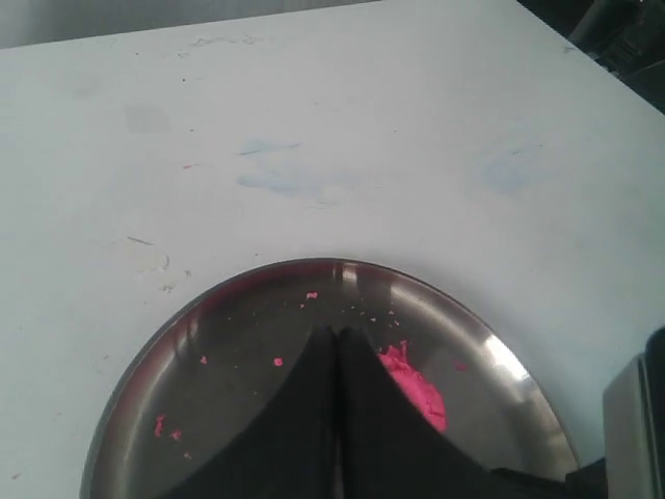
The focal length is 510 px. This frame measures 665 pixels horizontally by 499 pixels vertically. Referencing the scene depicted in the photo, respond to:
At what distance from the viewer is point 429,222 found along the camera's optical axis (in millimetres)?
411

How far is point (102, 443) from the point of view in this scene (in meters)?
0.245

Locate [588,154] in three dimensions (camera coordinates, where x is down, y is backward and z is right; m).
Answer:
(-0.075, -0.541, 0.270)

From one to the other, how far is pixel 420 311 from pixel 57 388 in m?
0.217

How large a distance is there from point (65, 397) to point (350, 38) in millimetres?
464

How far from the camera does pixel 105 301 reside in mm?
299

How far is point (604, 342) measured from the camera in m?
0.379

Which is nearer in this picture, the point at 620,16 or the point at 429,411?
the point at 429,411

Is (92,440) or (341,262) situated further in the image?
(341,262)

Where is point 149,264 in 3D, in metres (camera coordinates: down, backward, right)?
(0.024, -0.320, -0.114)

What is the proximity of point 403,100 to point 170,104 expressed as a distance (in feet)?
0.747

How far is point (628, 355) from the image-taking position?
0.376 m

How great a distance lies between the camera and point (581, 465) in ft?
1.016

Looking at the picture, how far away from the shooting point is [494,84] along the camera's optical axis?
23.12 inches

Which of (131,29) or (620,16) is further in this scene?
(620,16)

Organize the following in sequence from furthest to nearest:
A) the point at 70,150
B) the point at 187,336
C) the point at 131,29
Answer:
the point at 131,29 > the point at 70,150 > the point at 187,336

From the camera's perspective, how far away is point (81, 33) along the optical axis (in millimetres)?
555

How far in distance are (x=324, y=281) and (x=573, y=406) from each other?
0.593ft

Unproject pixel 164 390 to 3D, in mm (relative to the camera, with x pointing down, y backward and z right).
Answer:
(87, -273, -88)

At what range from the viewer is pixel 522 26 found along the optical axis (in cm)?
71.7

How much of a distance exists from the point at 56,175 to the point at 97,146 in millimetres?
40

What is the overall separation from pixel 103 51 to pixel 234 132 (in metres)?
0.152

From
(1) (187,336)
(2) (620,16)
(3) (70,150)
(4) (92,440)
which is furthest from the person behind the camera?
(2) (620,16)
